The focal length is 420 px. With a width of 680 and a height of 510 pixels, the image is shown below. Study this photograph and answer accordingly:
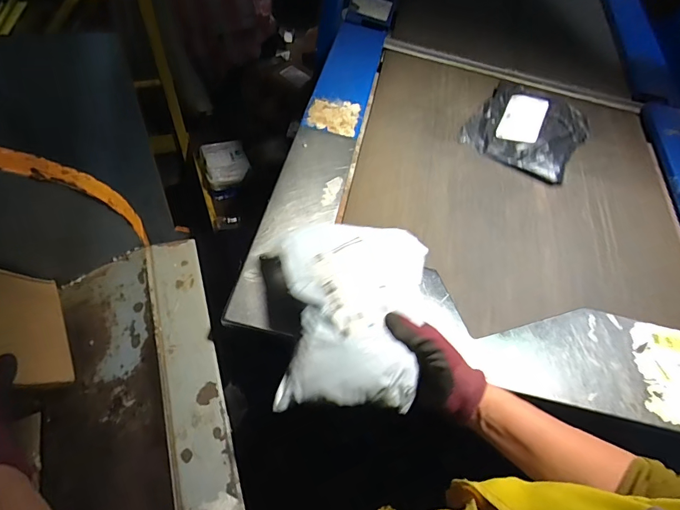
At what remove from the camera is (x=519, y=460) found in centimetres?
42.3

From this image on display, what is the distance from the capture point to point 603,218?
77.9cm

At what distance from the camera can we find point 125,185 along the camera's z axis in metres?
1.439

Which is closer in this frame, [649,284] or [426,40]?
[649,284]

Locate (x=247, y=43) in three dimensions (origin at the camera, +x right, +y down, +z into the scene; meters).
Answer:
(-0.397, -0.907, 1.791)

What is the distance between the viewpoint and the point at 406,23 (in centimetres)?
144.5

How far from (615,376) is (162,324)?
605mm

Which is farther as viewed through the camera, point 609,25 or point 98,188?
point 609,25

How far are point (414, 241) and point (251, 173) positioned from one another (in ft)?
4.188

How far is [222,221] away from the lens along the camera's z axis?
1.596 metres

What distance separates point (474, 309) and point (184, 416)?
1.407ft

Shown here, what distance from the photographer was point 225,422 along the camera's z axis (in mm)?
499

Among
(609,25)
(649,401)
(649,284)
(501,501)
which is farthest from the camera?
(609,25)

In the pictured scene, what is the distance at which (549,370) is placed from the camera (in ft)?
1.785

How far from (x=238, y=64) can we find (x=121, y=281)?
4.777 ft

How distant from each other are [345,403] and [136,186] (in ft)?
4.270

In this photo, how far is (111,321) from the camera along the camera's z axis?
0.575 meters

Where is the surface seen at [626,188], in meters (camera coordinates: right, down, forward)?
(0.560, -0.129, 0.814)

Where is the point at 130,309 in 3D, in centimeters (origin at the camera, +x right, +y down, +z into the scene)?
(-28.8, 7.4, 57.3)

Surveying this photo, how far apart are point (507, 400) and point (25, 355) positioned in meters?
0.561

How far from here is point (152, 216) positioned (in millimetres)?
1518

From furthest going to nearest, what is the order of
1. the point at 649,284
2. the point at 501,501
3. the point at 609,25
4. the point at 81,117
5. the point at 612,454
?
1. the point at 81,117
2. the point at 609,25
3. the point at 649,284
4. the point at 612,454
5. the point at 501,501
